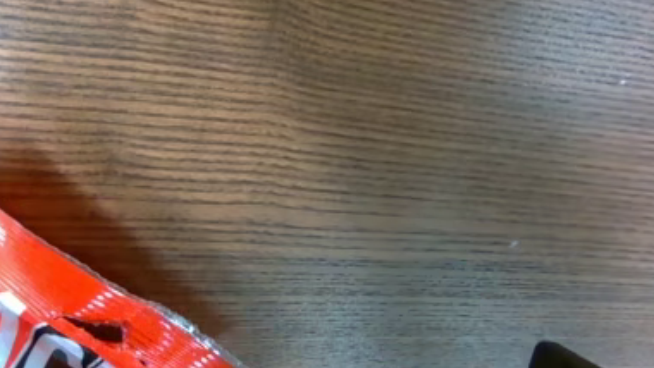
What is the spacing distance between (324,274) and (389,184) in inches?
1.34

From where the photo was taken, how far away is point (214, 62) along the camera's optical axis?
138 mm

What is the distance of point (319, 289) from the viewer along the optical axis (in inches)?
6.97

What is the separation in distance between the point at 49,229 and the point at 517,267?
15.3 centimetres

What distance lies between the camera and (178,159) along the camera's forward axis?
144 mm

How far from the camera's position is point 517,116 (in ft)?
0.586

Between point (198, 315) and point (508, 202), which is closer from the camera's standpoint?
point (198, 315)

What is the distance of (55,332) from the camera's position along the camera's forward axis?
124mm

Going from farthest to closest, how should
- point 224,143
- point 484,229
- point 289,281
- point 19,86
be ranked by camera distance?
point 484,229 > point 289,281 > point 224,143 > point 19,86

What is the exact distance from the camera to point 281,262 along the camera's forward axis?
0.168m

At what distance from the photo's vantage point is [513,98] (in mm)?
176

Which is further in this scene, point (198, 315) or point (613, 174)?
point (613, 174)

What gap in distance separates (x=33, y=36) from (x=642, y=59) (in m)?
0.178

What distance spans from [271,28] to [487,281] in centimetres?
11.7

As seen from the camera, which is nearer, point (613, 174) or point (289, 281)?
point (289, 281)

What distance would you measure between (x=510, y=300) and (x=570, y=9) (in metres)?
0.099

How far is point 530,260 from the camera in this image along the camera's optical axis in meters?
0.205

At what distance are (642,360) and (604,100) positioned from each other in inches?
4.93

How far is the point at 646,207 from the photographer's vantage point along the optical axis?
8.47 inches

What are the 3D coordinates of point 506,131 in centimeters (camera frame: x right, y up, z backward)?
(5.4, 1.6, -17.9)

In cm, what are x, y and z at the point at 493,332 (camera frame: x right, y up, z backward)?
(5.9, -5.4, -21.3)

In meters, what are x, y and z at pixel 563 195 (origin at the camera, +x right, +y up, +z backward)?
(0.077, -0.004, -0.198)

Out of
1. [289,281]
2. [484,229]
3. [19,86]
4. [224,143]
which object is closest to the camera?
[19,86]
